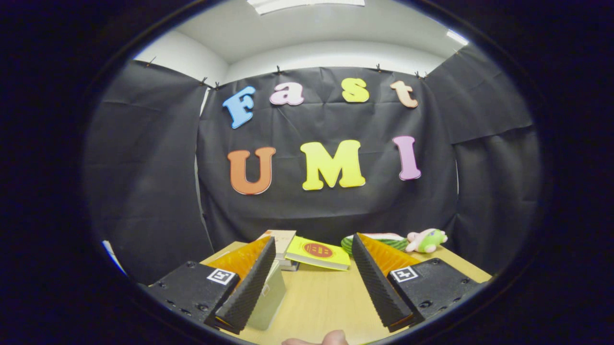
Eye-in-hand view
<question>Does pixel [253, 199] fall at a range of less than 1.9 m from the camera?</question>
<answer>yes</answer>
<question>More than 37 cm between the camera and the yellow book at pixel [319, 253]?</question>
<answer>yes</answer>
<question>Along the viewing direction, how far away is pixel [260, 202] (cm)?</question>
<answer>85.9 cm</answer>
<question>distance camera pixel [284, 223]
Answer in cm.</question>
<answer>83.9 cm</answer>
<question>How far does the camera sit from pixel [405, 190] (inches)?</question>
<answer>31.6 in</answer>
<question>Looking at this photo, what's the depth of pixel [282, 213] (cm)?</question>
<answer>84.3 cm</answer>
